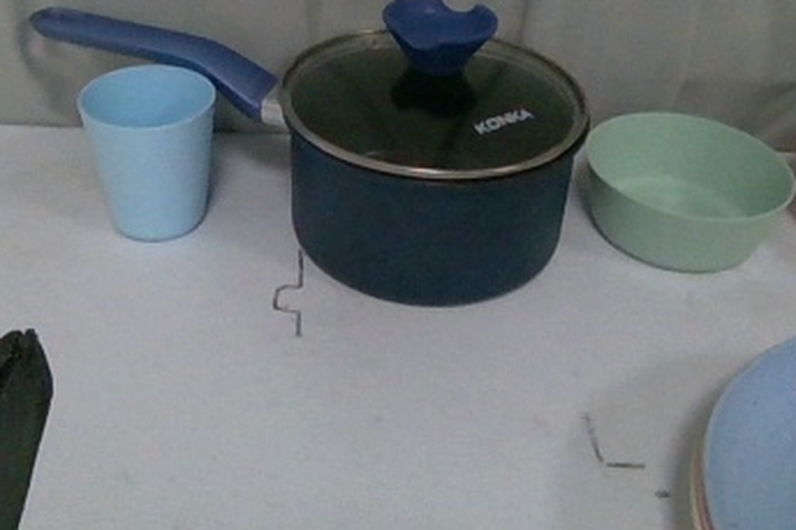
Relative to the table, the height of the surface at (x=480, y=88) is 9.7 centimeters.
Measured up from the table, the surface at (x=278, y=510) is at 0.0 centimeters.
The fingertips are 25.9 centimeters off the table.
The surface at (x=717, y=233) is 3.4 centimeters above the table.
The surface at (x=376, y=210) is 6.2 centimeters above the table.
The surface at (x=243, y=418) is 0.0 centimeters above the table.
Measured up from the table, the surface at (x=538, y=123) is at 9.4 centimeters.
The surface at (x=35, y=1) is 10.8 centimeters above the table.
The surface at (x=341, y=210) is 5.3 centimeters above the table.
